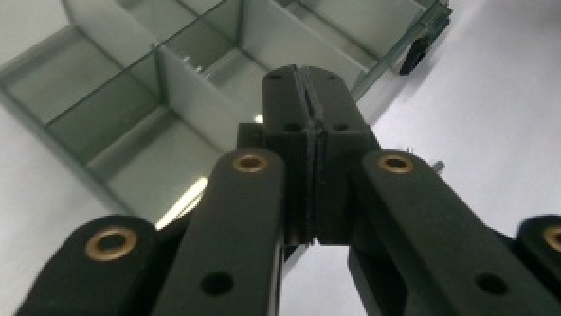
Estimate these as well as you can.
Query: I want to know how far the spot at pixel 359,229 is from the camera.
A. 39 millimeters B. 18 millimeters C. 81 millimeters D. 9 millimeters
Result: C.
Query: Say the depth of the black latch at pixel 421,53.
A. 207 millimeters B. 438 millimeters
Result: A.
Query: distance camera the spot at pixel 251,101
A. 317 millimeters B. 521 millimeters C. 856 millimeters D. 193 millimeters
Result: D.
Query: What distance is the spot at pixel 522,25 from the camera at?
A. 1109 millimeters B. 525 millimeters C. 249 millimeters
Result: C.
